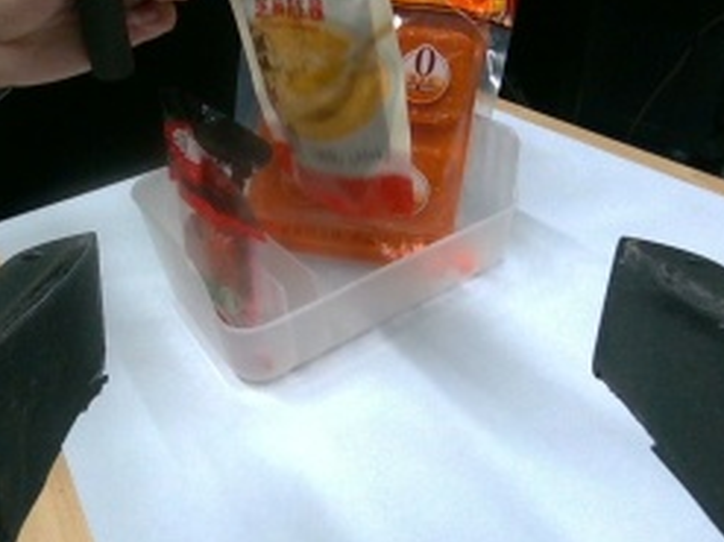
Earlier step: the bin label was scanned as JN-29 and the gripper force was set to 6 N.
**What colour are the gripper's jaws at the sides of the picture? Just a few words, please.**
Black or dark grey

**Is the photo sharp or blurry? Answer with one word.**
Blurry

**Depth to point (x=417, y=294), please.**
About 16.7 inches

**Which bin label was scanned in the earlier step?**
The bin label scanned earlier was JN-29.

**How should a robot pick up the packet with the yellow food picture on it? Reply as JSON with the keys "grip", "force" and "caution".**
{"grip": "pinch the flat sides near the upper part", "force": "gentle", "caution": "avoid squeezing hard or catching the packets beside it"}

